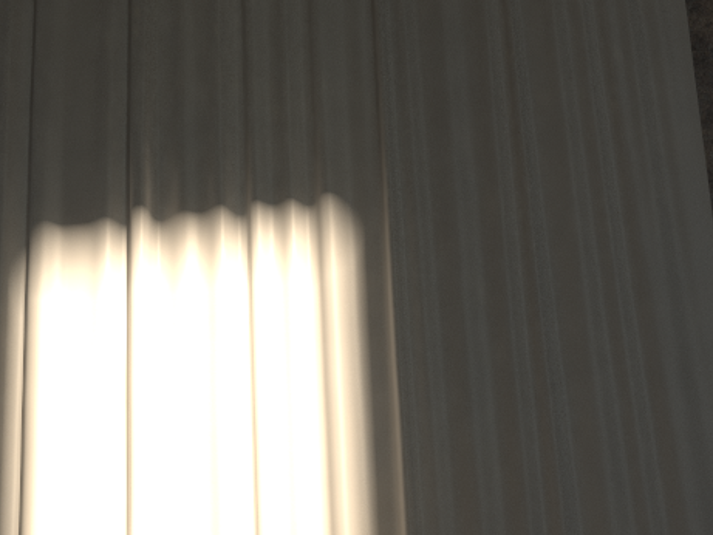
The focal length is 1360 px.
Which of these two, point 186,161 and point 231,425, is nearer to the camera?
point 231,425

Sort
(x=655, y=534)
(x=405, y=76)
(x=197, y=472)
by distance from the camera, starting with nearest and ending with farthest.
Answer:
(x=655, y=534) < (x=197, y=472) < (x=405, y=76)

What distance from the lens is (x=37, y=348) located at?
7.13 metres

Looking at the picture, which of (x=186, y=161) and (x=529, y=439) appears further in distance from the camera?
(x=186, y=161)

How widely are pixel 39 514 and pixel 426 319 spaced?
221 cm

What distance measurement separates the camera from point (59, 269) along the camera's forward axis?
7.33 m

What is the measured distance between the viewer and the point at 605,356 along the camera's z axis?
265 inches

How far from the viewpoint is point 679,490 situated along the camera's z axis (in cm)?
642

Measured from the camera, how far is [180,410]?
693 centimetres

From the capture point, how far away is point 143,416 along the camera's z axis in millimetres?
6880

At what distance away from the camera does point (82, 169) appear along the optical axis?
754cm

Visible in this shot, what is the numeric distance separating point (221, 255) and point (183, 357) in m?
0.59

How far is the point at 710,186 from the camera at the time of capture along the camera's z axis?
715cm

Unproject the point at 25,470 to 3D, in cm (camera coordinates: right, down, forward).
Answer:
(-171, 105, 688)

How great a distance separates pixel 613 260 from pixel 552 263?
0.98 feet

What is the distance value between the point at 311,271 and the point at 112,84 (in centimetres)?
163

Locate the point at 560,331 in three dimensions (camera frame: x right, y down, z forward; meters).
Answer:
(1.01, 0.33, 6.84)

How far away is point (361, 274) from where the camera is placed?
710 cm

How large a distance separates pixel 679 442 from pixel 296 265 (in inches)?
83.9

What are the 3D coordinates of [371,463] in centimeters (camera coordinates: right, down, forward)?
(8, 97, 672)

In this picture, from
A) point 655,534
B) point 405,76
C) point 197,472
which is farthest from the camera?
point 405,76

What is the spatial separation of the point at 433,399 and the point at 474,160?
4.34 feet

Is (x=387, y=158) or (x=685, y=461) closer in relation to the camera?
(x=685, y=461)
